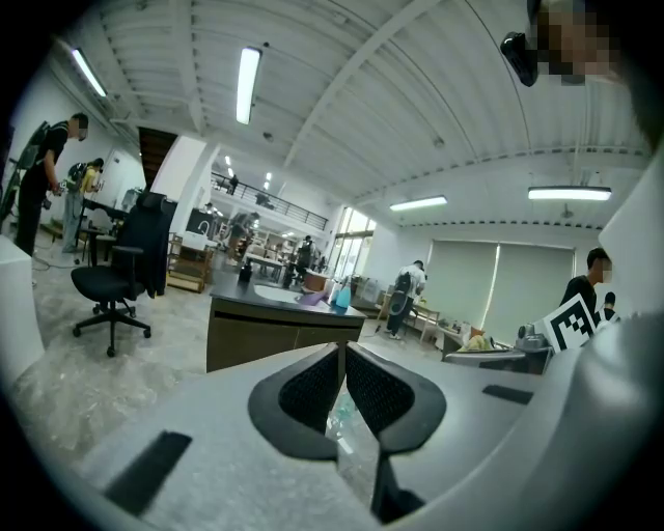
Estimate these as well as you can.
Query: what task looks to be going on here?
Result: People seem to be working at tables around a large room, but the gripper's own task isn't clear.
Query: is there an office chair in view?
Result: Yes, there's a black office chair on the left.
Query: I want to know how far the counter at <272, 325> is from the point at <273, 296>. Use feet. Return JSON.
Result: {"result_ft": 1.1}
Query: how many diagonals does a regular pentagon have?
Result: A regular pentagon has five diagonals.
Query: For this image, determine the depth of the point at <258, 334>. Use feet. Return JSON.
Result: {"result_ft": 1.9}
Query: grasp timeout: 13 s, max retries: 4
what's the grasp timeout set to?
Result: The grasp timeout is set to 13 s.
Query: Am I right that the counter at <272, 325> is closer to the camera than the point at <399, 192>, or not? Return JSON.
Result: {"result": true}
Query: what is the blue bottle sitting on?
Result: the dark cabinet's countertop
Query: Find the depth of the point at <402, 346>. Use feet. Return JSON.
Result: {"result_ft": 8.0}
